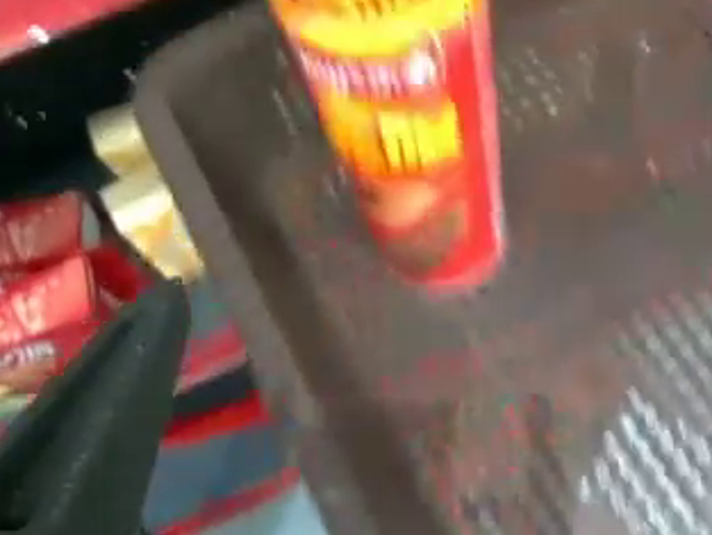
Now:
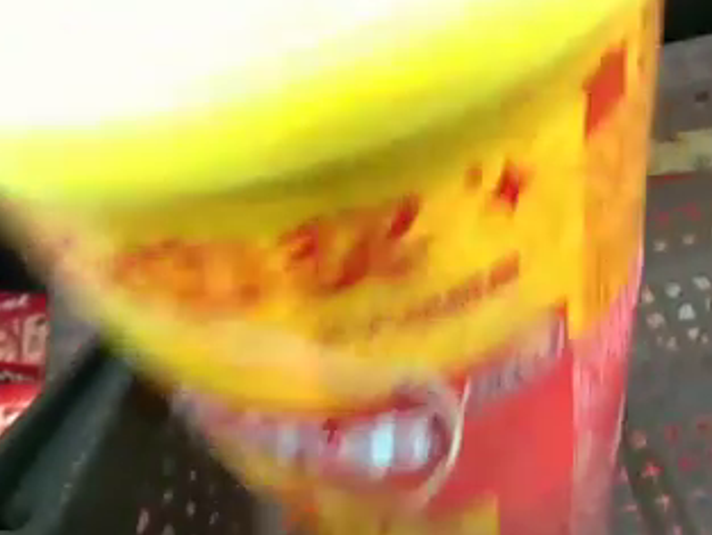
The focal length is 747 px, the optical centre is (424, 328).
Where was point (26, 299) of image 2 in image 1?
out of view
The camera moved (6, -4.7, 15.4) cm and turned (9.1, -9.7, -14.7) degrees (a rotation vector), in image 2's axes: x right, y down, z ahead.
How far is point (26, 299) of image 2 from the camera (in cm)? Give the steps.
In image 1: out of view, so can't triangulate
Depth ~ 52.1 cm
